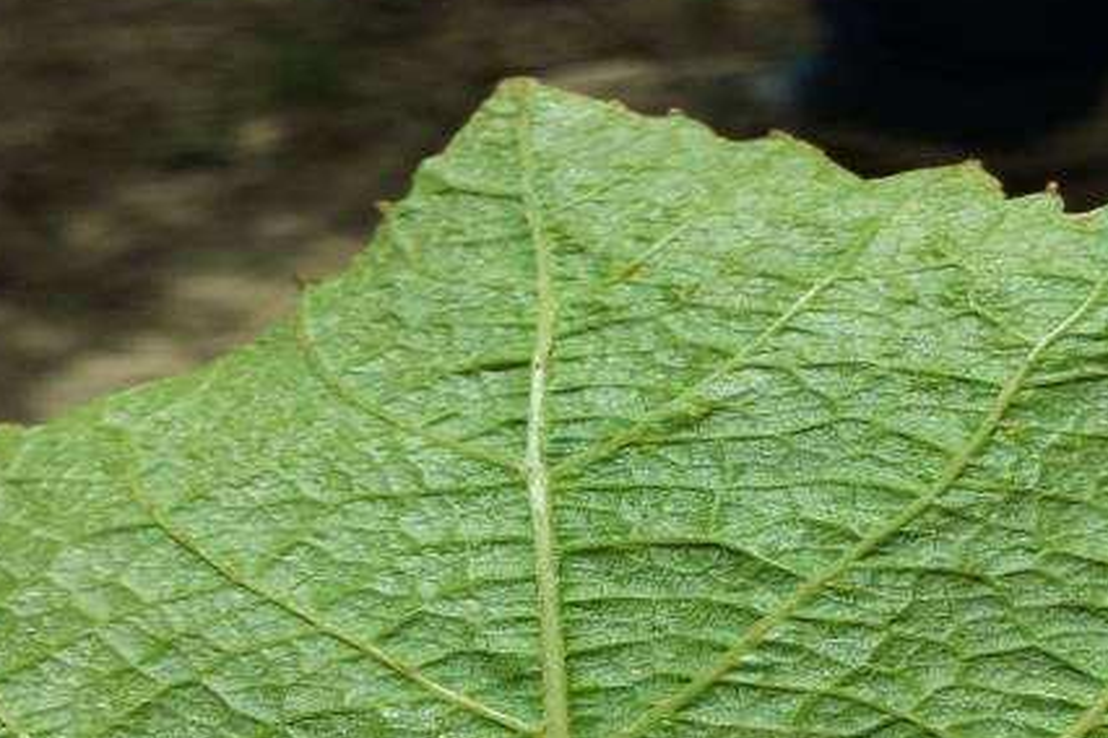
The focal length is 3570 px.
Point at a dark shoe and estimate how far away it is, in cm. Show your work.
Position in the image: (841, 110)
Edge pixels: (544, 79), (1080, 115)
Apparent size = sqrt((1080 - 544)**2 + (115 - 79)**2) = 537 px
Actual size ~ 25.0 cm
Distance from the camera = focal length * actual size / apparent size = 3570 * 25.0 / 537 = 166.2 cm
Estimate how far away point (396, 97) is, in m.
1.65
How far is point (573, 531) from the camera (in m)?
0.84
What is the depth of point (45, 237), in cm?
157.7
